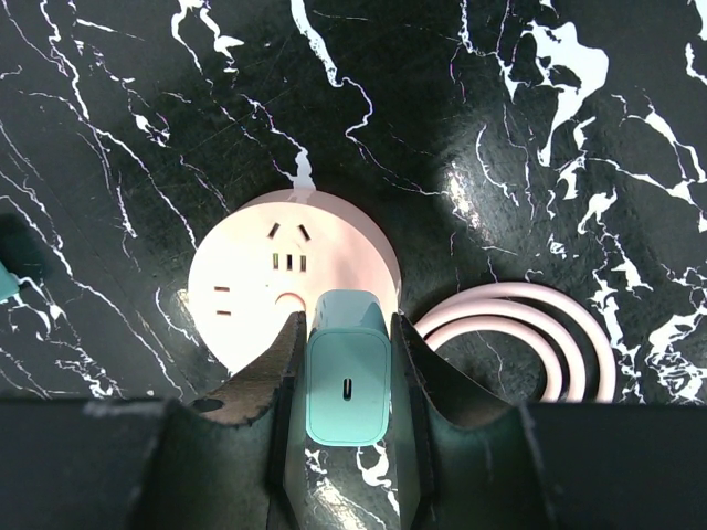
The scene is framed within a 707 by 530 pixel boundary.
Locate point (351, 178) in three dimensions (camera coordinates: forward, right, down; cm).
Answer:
(20.6, -0.3, -4.4)

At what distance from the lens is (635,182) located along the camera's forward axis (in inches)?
7.52

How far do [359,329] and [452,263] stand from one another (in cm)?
9.7

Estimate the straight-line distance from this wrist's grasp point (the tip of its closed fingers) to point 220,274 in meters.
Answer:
0.081

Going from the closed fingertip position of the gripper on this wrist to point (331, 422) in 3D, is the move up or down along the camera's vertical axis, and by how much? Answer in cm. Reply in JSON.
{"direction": "down", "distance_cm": 2.9}

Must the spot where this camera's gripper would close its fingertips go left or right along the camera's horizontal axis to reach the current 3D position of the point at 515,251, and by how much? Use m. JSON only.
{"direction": "right", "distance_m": 0.078}

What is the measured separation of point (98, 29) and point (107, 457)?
22.9cm

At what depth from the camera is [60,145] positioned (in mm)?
218

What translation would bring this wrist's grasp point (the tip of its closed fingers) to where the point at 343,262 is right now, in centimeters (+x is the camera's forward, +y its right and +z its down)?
(4.1, -0.5, -2.3)

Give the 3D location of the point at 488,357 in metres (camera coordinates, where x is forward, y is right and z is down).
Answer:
(0.231, 0.070, 0.047)

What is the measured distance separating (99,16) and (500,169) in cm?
19.5

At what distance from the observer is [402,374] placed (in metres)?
0.092

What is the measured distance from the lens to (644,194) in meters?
0.193

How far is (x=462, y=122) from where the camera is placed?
191 mm

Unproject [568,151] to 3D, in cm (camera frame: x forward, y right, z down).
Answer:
(19.0, 9.3, -5.2)

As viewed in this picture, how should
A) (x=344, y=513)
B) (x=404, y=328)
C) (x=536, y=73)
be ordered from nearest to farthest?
(x=404, y=328) → (x=536, y=73) → (x=344, y=513)

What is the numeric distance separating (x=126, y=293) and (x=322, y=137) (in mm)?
144

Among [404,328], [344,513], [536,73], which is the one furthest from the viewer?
[344,513]

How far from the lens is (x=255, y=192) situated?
21.4cm

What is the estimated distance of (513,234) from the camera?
20.6 centimetres

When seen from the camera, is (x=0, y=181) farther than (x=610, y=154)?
Yes

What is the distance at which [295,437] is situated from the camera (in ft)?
0.280

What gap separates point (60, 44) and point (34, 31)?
0.041ft

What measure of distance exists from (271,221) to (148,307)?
109 mm

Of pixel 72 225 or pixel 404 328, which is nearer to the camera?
pixel 404 328

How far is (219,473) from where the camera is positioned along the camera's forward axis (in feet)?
0.159

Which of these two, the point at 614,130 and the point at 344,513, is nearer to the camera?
the point at 614,130
